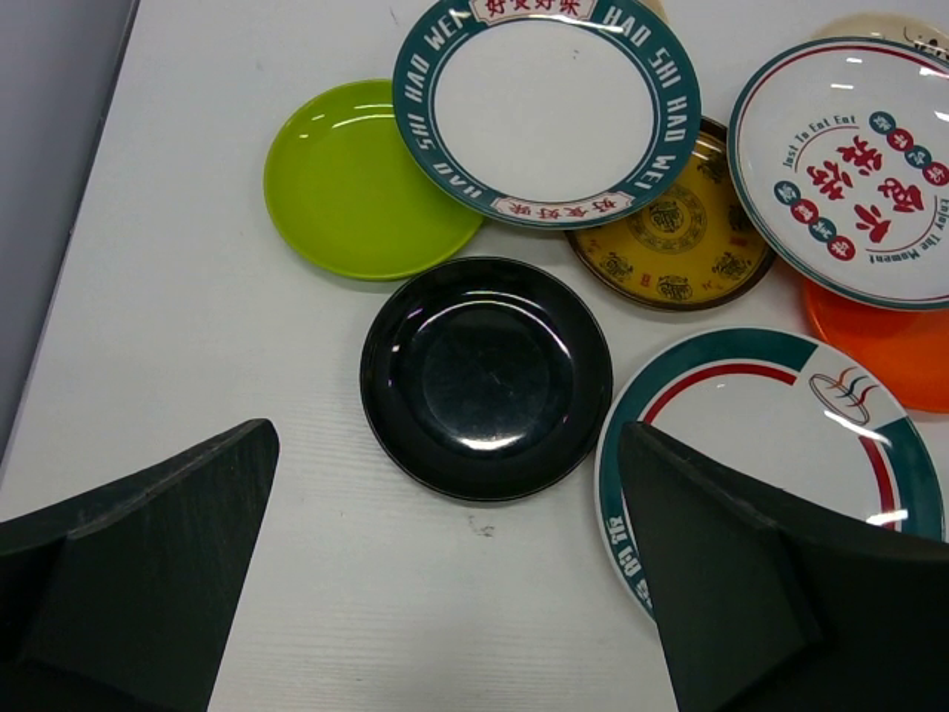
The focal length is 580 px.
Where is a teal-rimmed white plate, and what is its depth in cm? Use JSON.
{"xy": [552, 111], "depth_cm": 38.6}
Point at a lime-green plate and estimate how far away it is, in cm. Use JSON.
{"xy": [350, 200], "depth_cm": 38.7}
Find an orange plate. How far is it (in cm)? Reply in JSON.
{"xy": [900, 347], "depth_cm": 36.6}
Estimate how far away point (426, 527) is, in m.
0.337
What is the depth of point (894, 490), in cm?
33.5
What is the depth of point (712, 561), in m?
0.092
